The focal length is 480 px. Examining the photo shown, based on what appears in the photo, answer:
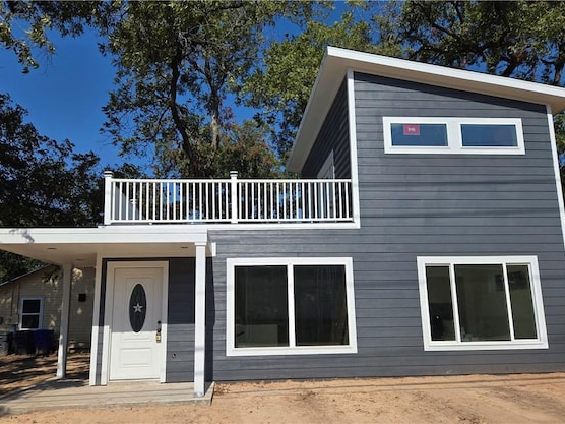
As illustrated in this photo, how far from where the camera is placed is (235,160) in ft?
69.9

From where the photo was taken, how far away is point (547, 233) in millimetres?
8910

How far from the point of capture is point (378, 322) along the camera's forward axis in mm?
8413

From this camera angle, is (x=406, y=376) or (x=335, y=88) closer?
(x=406, y=376)

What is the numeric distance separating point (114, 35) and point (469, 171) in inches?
432

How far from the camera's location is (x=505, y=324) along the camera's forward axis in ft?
27.9

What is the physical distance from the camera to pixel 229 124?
70.9ft

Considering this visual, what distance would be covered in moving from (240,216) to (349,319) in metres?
2.72

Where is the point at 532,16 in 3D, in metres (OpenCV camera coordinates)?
(7.30, -5.68, 13.94)

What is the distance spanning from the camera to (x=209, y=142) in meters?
20.8

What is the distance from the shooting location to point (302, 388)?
770 centimetres

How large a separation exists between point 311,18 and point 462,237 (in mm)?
13750

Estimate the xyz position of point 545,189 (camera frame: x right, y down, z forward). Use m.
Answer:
(5.00, -0.42, 9.11)

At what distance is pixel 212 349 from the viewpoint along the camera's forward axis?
8271mm

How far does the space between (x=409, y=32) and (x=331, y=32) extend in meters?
2.98

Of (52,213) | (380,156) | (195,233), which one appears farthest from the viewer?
(52,213)

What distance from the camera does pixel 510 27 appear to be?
48.6ft

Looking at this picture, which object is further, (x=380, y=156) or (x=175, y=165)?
(x=175, y=165)

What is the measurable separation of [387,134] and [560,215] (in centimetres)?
356

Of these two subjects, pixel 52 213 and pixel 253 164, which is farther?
pixel 253 164

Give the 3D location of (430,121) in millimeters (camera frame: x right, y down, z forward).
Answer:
(2844, -1740, 9189)

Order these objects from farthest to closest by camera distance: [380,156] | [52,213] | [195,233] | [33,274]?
[33,274]
[52,213]
[380,156]
[195,233]

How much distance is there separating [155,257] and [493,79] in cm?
711
